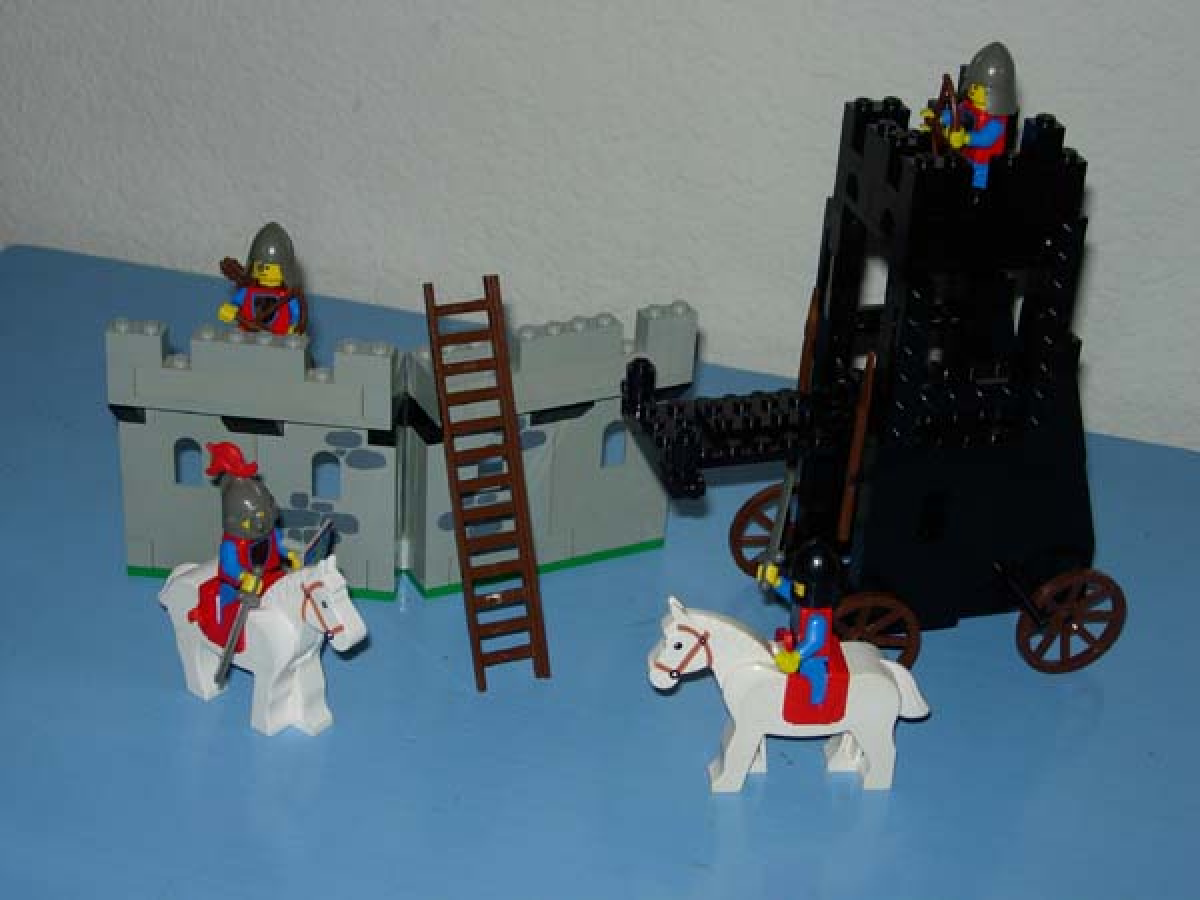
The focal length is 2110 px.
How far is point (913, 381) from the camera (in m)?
0.544
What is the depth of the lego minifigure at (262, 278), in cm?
59.6
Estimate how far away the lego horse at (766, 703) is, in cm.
54.7
